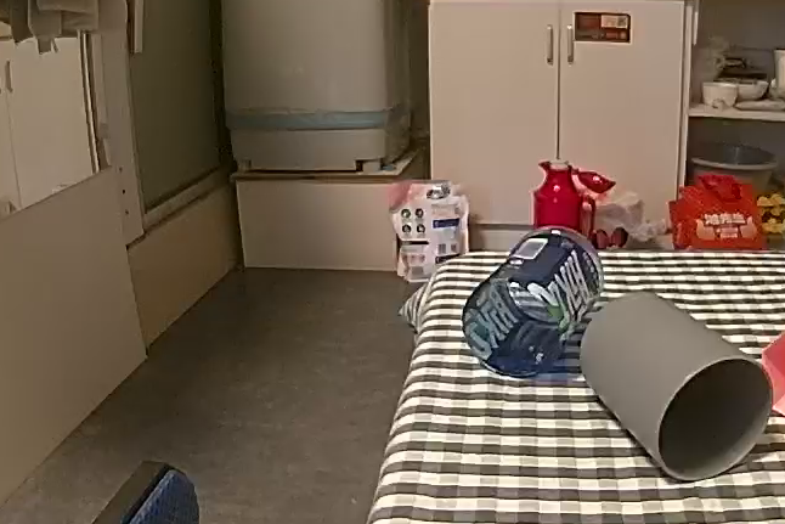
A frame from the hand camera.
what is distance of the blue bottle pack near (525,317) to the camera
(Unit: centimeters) Estimated at 45.7 centimeters.
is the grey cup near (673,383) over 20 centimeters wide no
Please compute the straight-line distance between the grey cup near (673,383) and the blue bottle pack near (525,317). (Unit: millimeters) Straight line: 131 millimeters.
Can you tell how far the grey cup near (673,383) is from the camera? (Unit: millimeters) The grey cup near (673,383) sits about 347 millimeters away.
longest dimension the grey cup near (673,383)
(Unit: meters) I make the grey cup near (673,383) about 0.116 meters.
